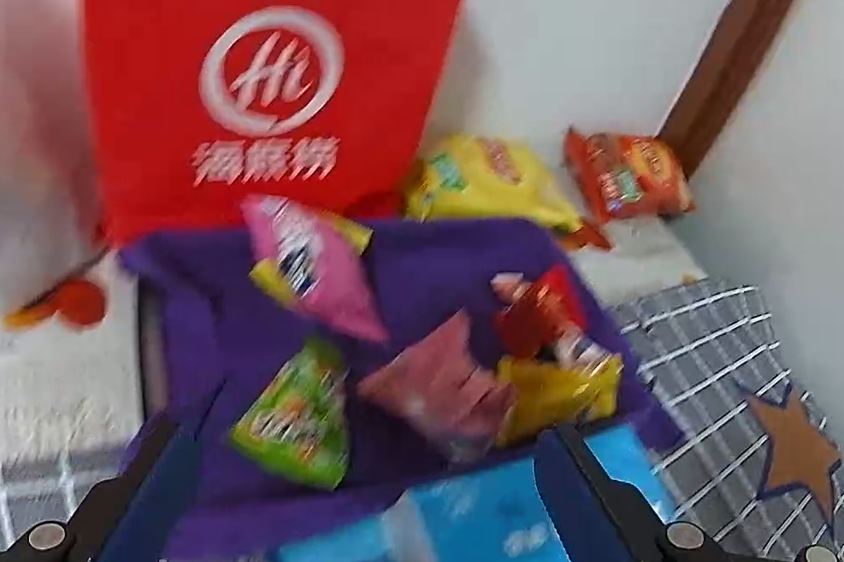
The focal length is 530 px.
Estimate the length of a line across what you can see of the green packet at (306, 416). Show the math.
Physical size ~ 6.0 cm
Endpoints: (268, 385), (349, 451)
Apparent size = sqrt((349 - 268)**2 + (451 - 385)**2) = 104 px
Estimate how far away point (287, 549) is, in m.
0.257
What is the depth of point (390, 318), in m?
0.381
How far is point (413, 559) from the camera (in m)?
0.237
